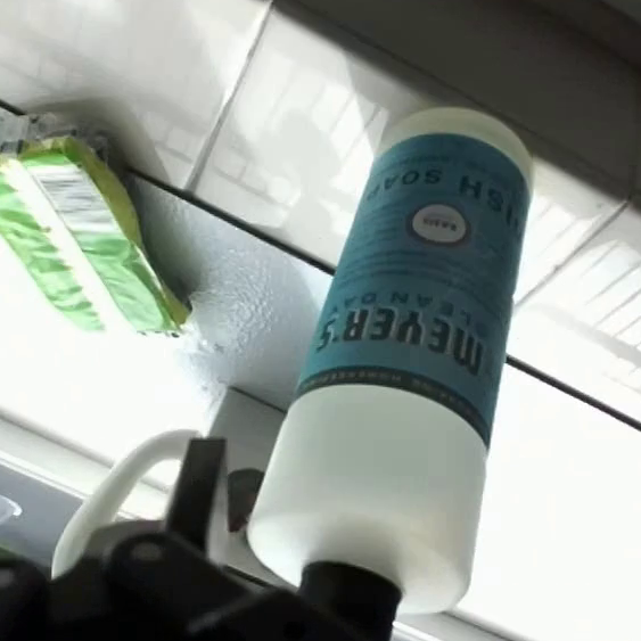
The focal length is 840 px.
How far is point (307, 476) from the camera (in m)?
0.207
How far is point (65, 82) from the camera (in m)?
0.350
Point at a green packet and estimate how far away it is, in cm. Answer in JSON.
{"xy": [47, 191], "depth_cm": 37.0}
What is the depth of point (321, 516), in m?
0.200
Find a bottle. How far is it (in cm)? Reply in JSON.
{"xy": [370, 493], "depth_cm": 20.0}
